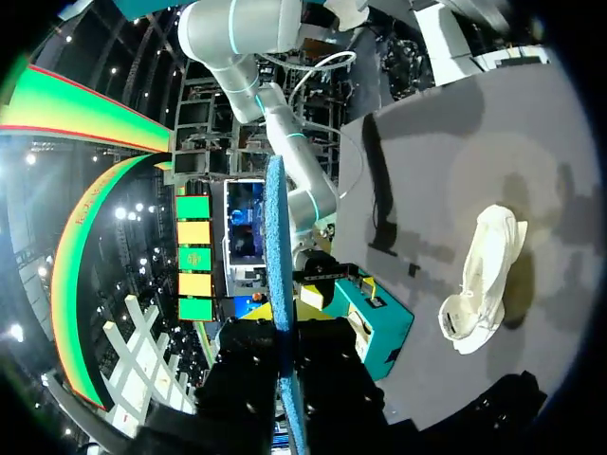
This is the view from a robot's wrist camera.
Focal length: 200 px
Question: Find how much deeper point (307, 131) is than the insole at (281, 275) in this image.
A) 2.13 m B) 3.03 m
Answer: A

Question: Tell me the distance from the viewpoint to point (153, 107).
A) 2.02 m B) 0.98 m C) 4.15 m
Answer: C

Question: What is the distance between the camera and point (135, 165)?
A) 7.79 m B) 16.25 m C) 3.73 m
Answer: C

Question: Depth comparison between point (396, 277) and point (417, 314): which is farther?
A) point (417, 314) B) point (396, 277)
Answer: B

